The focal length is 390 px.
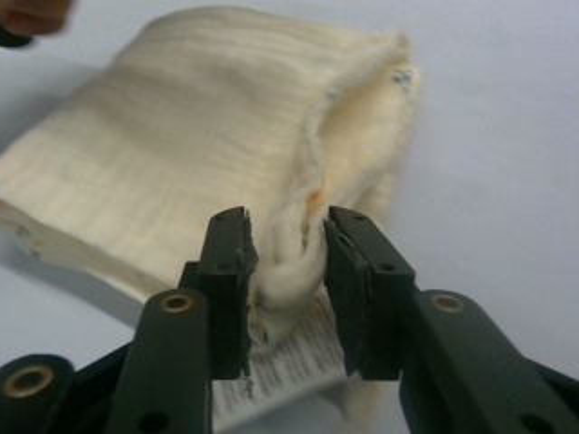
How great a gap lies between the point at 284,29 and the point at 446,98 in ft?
0.275

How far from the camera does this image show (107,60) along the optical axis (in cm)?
22.4

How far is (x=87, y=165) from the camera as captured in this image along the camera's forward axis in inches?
6.10

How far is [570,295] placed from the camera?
139 millimetres

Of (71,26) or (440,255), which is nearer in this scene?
(440,255)

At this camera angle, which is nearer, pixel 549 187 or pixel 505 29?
pixel 549 187

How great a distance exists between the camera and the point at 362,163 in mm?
142

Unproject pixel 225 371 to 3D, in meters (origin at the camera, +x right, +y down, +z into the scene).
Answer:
(-0.013, 0.031, 0.077)

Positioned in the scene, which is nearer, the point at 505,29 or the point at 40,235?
the point at 40,235

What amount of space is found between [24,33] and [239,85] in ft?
0.310

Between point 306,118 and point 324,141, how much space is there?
12 mm

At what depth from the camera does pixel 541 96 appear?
19.5 cm

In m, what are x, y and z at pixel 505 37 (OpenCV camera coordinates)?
(0.116, -0.097, 0.223)

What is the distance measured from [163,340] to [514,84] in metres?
0.208

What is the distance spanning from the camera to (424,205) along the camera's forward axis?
0.160m

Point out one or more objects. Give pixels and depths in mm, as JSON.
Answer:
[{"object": "white care label", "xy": [286, 362], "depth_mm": 98}]

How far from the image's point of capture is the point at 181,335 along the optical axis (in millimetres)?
62

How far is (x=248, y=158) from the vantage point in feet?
0.507
